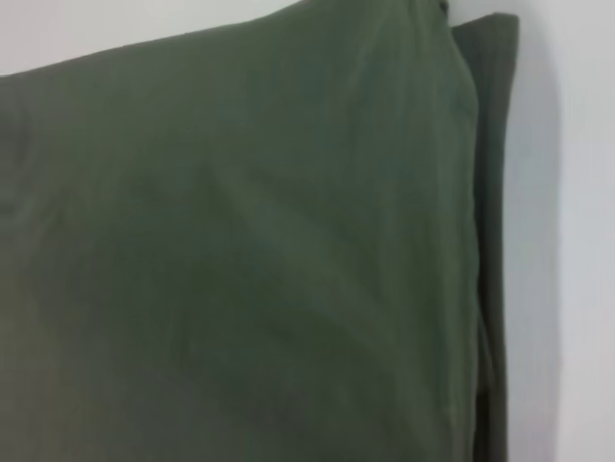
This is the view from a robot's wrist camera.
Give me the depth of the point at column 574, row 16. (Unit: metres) Somewhere near 0.264 metres.
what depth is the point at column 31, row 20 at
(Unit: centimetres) Close to 40.3 centimetres.
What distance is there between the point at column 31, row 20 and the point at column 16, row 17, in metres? I'd say 0.016 metres.
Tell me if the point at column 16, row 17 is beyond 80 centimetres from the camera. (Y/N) N
